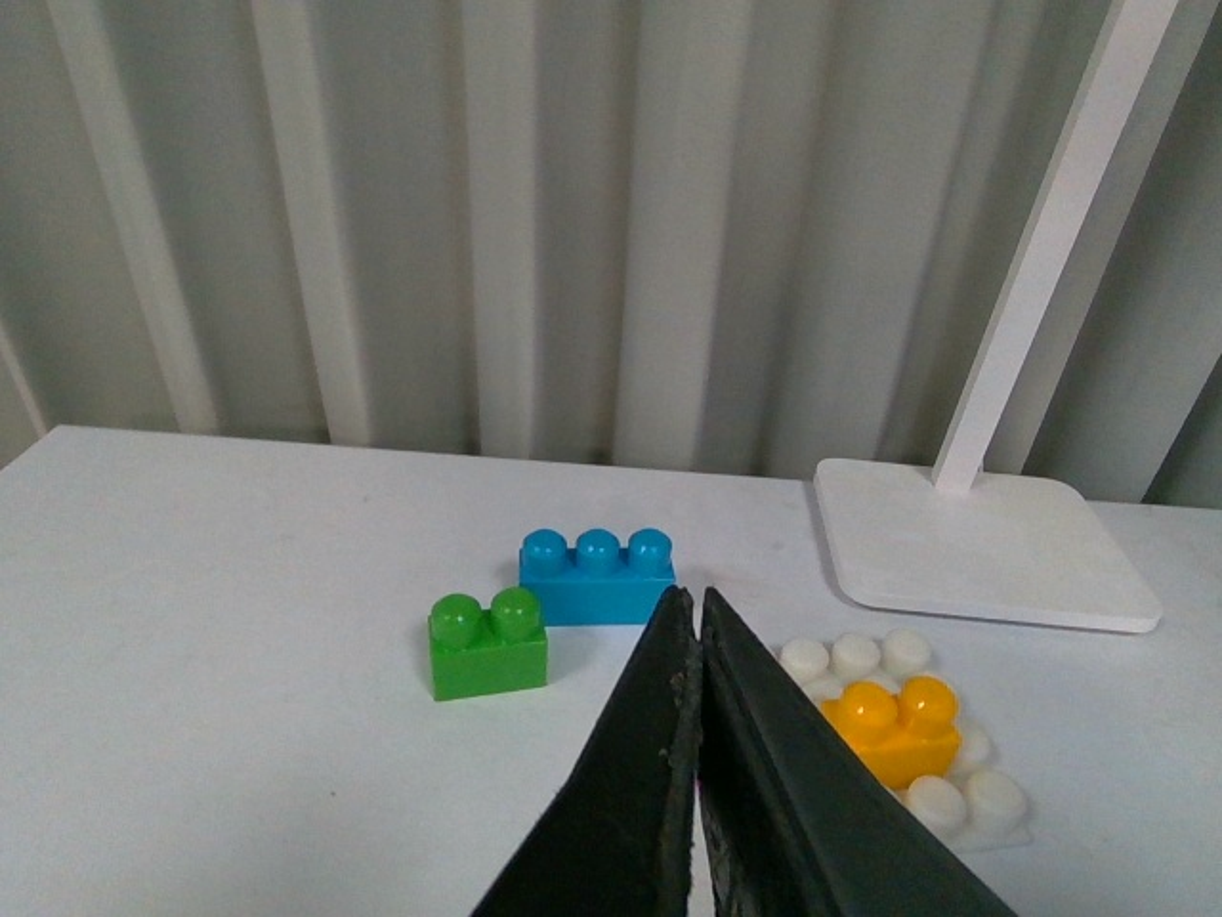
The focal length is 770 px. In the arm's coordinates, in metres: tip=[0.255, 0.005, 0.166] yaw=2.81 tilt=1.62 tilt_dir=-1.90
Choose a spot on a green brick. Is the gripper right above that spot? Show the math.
Green brick: at (489, 650)
Spot straight below the gripper: below the image
Gap right in the image ≈ -0.069 m
Gap up in the image ≈ 0.243 m
Image right, in the arm's axes = (cos(yaw), sin(yaw)) = (cos(2.81), sin(2.81)) = (-0.946, 0.326)
Image up, in the arm's axes = (-sin(yaw), cos(yaw)) = (-0.326, -0.946)
Move = gap right * image right + gap up * image up = -0.069 * (-0.946, 0.326) + 0.243 * (-0.326, -0.946) = (-0.014, -0.252) m
Goal = tip + move = (0.255, 0.005) + (-0.014, -0.252) = (0.241, -0.247) m
Length of the move = sqrt((-0.014)^2 + (-0.252)^2) = 0.252 m
Lined up (within 0.02 m)? 0.252 >= 0.02, so no
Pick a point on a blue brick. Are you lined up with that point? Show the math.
Blue brick: at (596, 581)
Spot straight below the gripper: below the image
Gap right in the image ≈ -0.012 m
Gap up in the image ≈ 0.304 m
Image right, in the arm's axes = (cos(yaw), sin(yaw)) = (cos(2.81), sin(2.81)) = (-0.946, 0.326)
Image up, in the arm's axes = (-sin(yaw), cos(yaw)) = (-0.326, -0.946)
Move = gap right * image right + gap up * image up = -0.012 * (-0.946, 0.326) + 0.304 * (-0.326, -0.946) = (-0.088, -0.291) m
Goal = tip + move = (0.255, 0.005) + (-0.088, -0.291) = (0.167, -0.286) m
Length of the move = sqrt((-0.088)^2 + (-0.291)^2) = 0.304 m
Lined up (within 0.02 m)? 0.304 >= 0.02, so no
